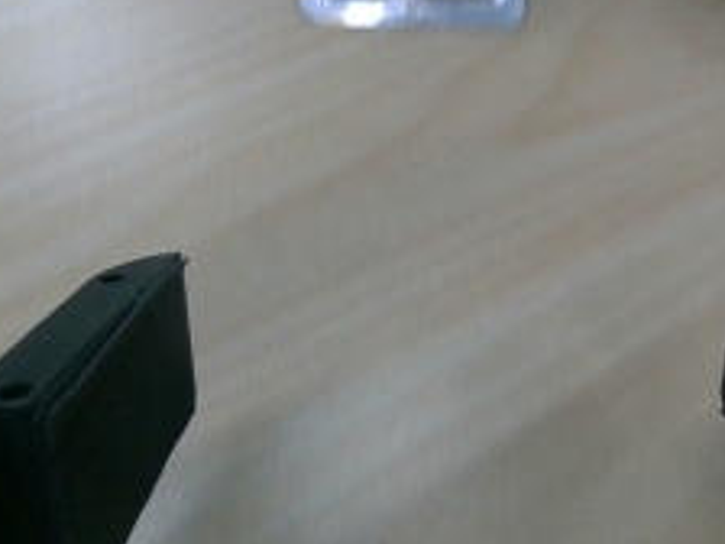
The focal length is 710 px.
**Question:** Point <542, 43> vs point <477, 231>: how much deeper into the scene is the first?
1. 29 mm
2. 16 mm
**Answer:** 1.

**Question:** Which is nearer to us in this shot, point <406, 72> or point <435, 289>?
1. point <435, 289>
2. point <406, 72>
**Answer:** 1.

**Question:** What depth does the camera see point <409, 76> at?
1. 169 mm
2. 299 mm
**Answer:** 1.

**Question:** Can you measure point <409, 76> to point <182, 458>?
1. 101 mm
2. 65 mm
**Answer:** 1.

**Question:** Report the point-to-point distance between point <477, 231> and point <506, 474>.
1. 5 mm
2. 24 mm
3. 50 mm
4. 11 mm
**Answer:** 3.

**Question:** Distance between point <542, 43> and point <406, 72> please
1. 66 mm
2. 37 mm
**Answer:** 2.

**Question:** How much distance separates the camera from point <182, 458>?
1. 124 mm
2. 187 mm
3. 55 mm
4. 82 mm
**Answer:** 1.

